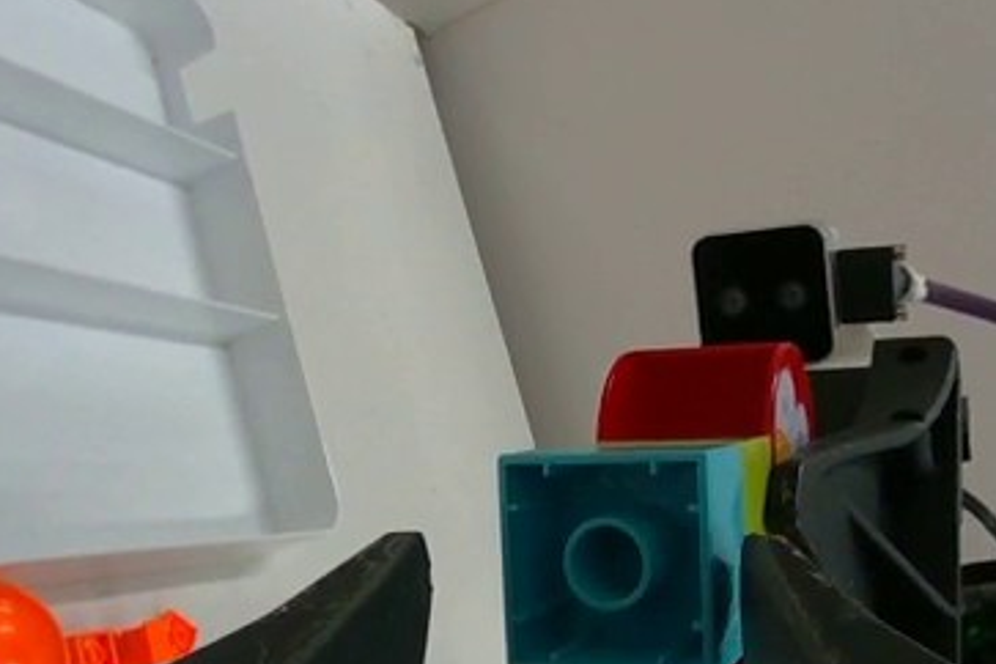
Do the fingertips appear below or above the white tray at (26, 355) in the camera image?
below
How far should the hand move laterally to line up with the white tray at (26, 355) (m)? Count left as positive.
0.213
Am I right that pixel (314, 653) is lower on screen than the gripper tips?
yes
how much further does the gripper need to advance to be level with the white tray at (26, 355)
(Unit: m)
0.182
